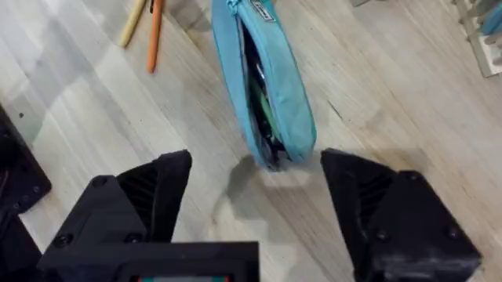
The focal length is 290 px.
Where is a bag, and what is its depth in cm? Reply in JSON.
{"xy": [253, 42], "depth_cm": 29.6}
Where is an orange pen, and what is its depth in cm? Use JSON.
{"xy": [150, 66], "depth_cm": 39.1}
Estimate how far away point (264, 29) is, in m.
0.289
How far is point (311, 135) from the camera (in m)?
0.307
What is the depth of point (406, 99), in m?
0.346
